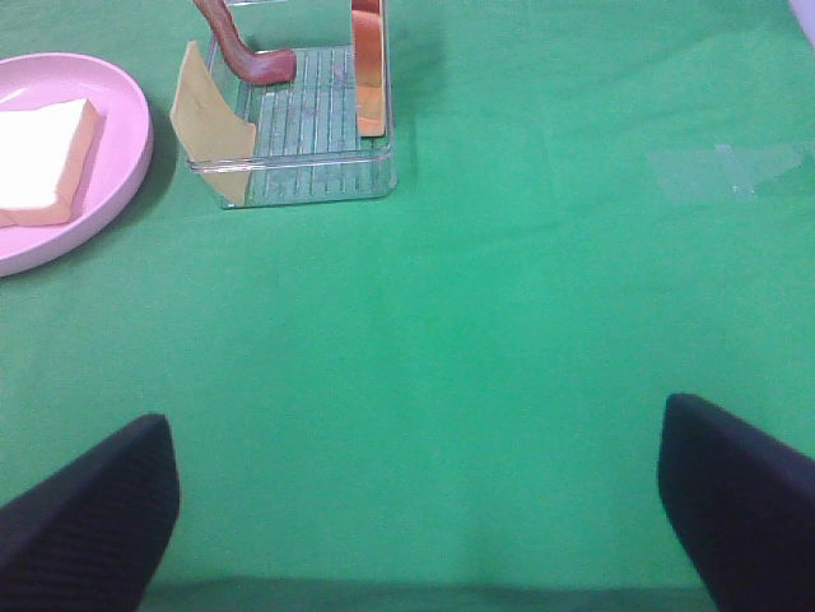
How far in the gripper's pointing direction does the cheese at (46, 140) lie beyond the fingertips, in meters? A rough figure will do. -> Approx. 0.36 meters.
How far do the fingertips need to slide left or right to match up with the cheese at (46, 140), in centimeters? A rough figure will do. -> It's 24 centimeters to the left.
